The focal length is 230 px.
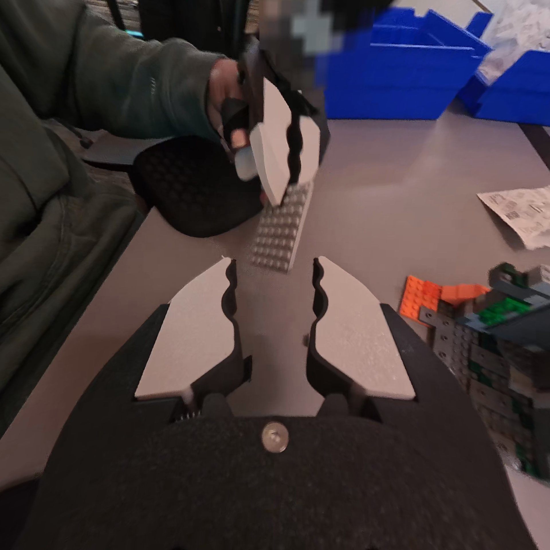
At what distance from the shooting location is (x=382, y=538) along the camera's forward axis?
0.123 ft

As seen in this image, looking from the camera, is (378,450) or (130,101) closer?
(378,450)

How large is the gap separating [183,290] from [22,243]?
174mm

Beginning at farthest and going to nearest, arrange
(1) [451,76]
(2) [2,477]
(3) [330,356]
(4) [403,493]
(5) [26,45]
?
(1) [451,76] > (5) [26,45] > (2) [2,477] > (3) [330,356] > (4) [403,493]

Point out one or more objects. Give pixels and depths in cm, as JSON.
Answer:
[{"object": "brick model", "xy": [488, 342], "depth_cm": 21.1}]

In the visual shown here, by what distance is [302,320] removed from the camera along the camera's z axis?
0.22 m

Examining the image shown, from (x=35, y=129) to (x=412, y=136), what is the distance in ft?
1.64

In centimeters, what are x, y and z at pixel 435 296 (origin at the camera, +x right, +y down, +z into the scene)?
(16.2, 2.1, 23.2)

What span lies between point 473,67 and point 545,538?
1.799 feet

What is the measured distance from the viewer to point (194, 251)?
9.74 inches

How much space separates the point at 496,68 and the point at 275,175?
2.155 feet

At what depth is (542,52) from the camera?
13.76 inches

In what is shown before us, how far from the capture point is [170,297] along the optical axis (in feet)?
0.72

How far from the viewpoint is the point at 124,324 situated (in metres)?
0.20

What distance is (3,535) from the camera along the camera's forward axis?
124 mm

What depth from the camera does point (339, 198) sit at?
306 millimetres

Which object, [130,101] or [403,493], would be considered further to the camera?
[130,101]

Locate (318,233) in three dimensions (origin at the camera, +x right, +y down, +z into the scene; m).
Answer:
(0.051, -0.050, 0.272)
